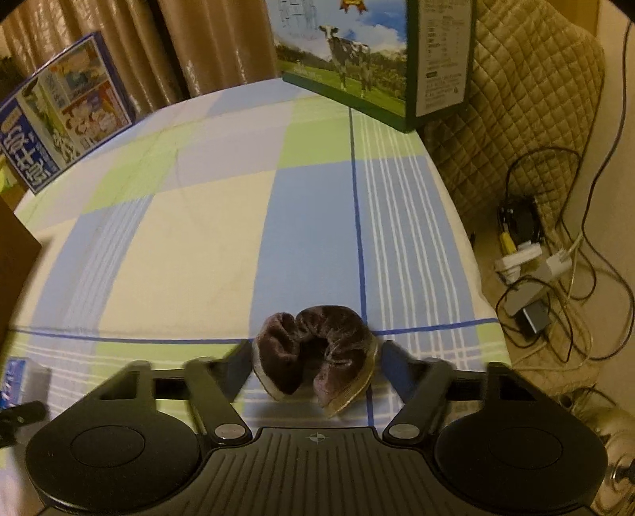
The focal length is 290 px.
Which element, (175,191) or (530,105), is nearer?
(175,191)

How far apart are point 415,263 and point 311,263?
0.241 feet

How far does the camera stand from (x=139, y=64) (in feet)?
3.15

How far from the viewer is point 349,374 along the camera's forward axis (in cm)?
11.8

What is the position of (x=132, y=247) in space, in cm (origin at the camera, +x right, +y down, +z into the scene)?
(-17.9, -2.6, 25.0)

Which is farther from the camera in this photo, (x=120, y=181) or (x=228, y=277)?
(x=120, y=181)

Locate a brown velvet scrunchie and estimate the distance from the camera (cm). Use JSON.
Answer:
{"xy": [314, 349], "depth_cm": 13.4}

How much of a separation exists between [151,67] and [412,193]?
4.669 feet

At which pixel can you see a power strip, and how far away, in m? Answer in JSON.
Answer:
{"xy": [526, 295], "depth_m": 0.412}

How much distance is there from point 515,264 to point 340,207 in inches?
17.01

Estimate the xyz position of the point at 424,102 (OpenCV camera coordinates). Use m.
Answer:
(0.115, -0.182, 0.262)

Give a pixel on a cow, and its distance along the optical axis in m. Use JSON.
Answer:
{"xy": [343, 51], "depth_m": 0.267}

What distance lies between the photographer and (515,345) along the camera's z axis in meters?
0.43

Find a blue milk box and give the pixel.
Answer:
[60,115]

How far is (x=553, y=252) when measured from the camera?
527 millimetres

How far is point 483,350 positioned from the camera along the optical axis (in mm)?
159

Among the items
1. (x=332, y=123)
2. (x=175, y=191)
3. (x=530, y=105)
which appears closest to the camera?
(x=175, y=191)

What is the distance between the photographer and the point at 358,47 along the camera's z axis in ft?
0.80

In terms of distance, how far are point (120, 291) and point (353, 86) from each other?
328 millimetres

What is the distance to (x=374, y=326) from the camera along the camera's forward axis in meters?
0.18

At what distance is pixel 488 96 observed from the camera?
355 millimetres
